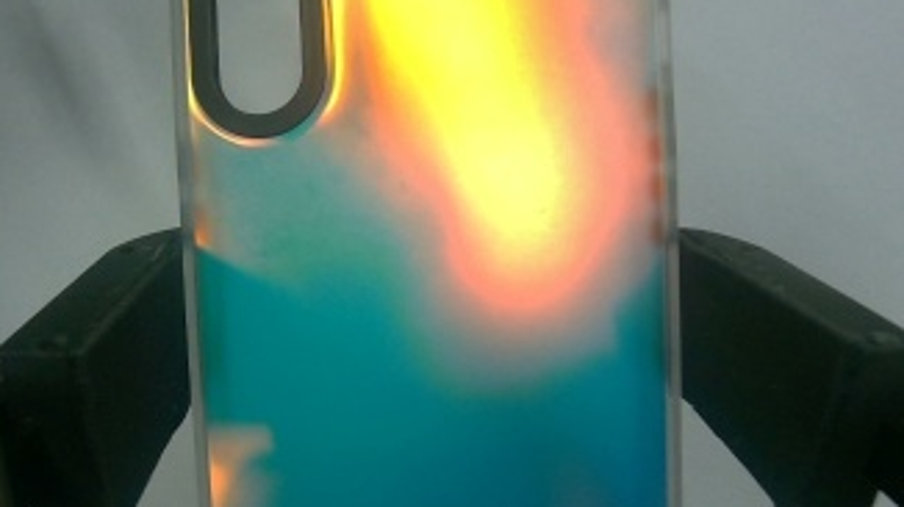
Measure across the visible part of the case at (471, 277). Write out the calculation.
Physical size ≈ 6.5 cm
Edges: (195, 277), (669, 277)
Apparent size = 669 - 195 = 474 px
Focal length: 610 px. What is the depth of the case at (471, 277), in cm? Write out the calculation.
Distance from the camera = focal length * physical size / apparent size = 610 * 6.5 / 474 = 8.4 cm
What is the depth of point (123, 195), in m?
0.213
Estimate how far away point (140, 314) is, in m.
0.072
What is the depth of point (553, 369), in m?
0.081
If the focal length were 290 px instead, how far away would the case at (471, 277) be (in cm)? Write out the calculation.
Distance from the camera = focal length * physical size / apparent size = 290 * 6.5 / 474 = 4.0 cm
